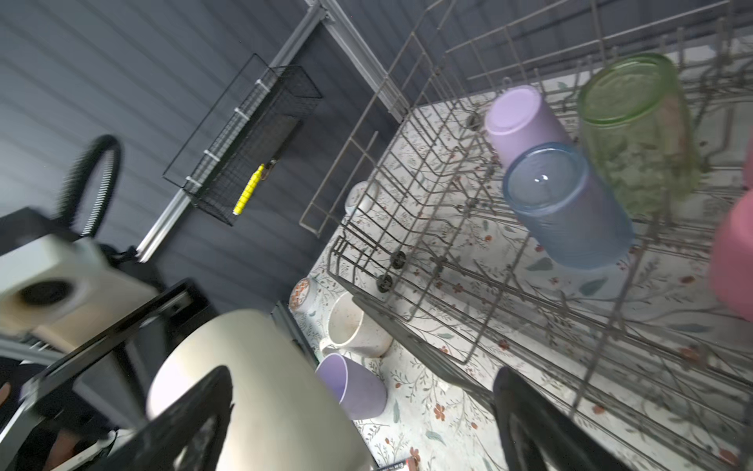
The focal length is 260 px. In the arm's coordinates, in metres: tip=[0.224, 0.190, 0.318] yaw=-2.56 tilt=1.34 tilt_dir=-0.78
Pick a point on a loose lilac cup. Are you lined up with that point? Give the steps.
Loose lilac cup: pixel (352, 387)
Where the gripper would land if lowered straight down: (566, 466)
Error right in the picture ≈ -0.209 m
Error up in the picture ≈ 0.088 m
Picture right, in the arm's axes = (cos(yaw), sin(yaw)) = (cos(-2.56), sin(-2.56)) = (-0.836, -0.549)
Picture up, in the arm's axes = (-sin(yaw), cos(yaw)) = (0.549, -0.836)
Move = error right × picture right + error up × picture up = -0.209 × (-0.836, -0.549) + 0.088 × (0.549, -0.836) = (0.223, 0.041) m
Goal = tip + move = (0.224, 0.190) + (0.223, 0.041) = (0.447, 0.231) m
Distance to move = √(0.223² + 0.041²) = 0.227 m
Lined up (within 0.02 m)? 0.227 ≥ 0.02, so no
